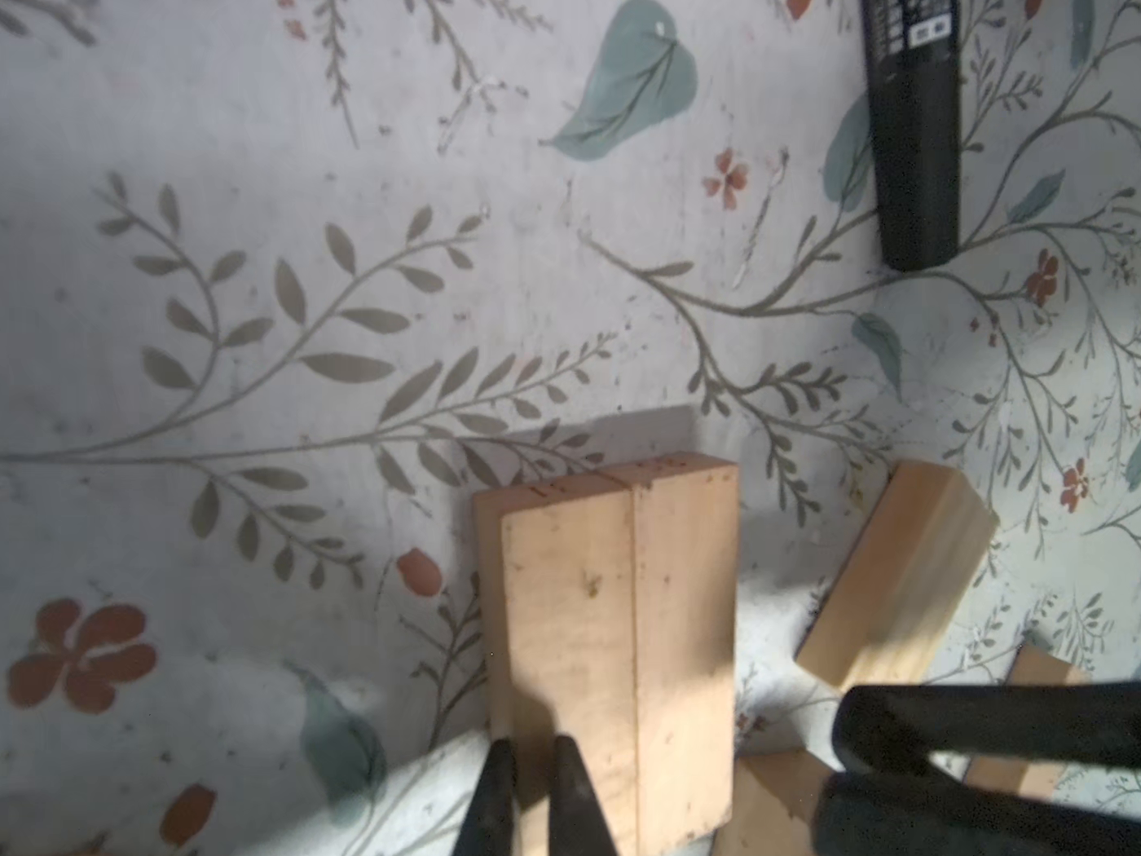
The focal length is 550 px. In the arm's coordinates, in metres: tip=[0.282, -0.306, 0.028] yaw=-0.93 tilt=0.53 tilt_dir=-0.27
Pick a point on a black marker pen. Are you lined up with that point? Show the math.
Black marker pen: pixel (916, 137)
Going straight down, the gripper lands at: (494, 725)
Offset right in the image ≈ 0.091 m
Offset up in the image ≈ 0.110 m
Image right, in the arm's axes = (cos(yaw), sin(yaw)) = (cos(-0.93), sin(-0.93)) = (0.598, -0.802)
Image up, in the arm's axes = (-sin(yaw), cos(yaw)) = (0.802, 0.598)
Move = offset right × image right + offset up × image up = 0.091 × (0.598, -0.802) + 0.110 × (0.802, 0.598) = (0.143, -0.007) m
New position = tip + move = (0.282, -0.306) + (0.143, -0.007) = (0.425, -0.313) m
Length of the move = √(0.143² + (-0.007)²) = 0.143 m
Lined up (within 0.02 m)? 0.143 ≥ 0.02, so no
